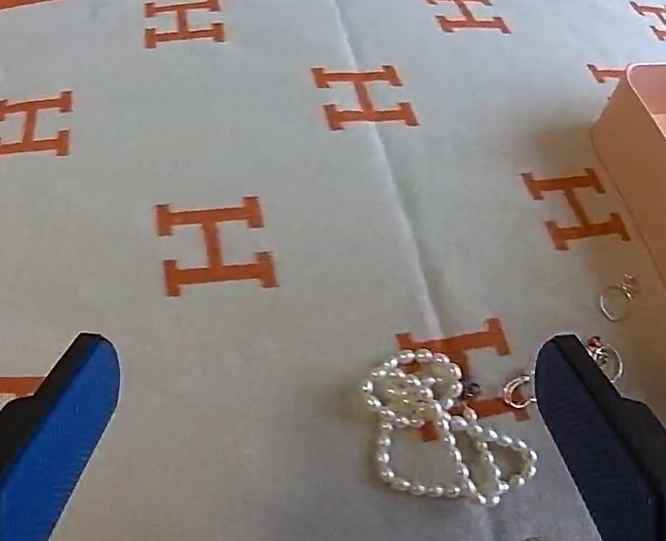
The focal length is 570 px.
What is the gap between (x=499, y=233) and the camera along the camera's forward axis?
0.821 feet

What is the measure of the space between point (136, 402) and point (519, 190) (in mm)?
196

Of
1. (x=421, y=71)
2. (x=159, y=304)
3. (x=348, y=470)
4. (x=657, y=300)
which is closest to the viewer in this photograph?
(x=348, y=470)

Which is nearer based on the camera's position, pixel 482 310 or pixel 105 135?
pixel 482 310

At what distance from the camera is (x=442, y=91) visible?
0.287 meters

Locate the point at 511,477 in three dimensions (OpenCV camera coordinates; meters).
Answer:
(0.068, 0.082, 0.202)

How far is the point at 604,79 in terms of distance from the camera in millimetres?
307

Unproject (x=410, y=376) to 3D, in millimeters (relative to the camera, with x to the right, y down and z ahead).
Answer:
(29, 40, 207)

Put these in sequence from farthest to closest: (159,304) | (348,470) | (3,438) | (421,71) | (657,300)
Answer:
(421,71) → (657,300) → (159,304) → (348,470) → (3,438)

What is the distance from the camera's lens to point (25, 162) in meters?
0.243

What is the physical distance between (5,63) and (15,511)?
0.948 ft

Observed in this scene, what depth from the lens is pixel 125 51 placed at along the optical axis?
0.920 feet

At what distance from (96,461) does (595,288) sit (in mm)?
223

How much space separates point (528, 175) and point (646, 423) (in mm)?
202

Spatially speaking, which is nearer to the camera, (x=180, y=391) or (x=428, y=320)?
(x=180, y=391)

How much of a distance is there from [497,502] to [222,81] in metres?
0.236

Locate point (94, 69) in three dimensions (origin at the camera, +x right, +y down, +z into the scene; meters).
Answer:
(-0.131, -0.106, 0.273)

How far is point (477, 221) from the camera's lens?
0.826 ft

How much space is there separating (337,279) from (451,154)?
3.52 inches

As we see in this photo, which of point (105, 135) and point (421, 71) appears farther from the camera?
point (421, 71)

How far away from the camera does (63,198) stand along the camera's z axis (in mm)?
237

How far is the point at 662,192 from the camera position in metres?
0.236

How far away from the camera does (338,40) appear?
297mm
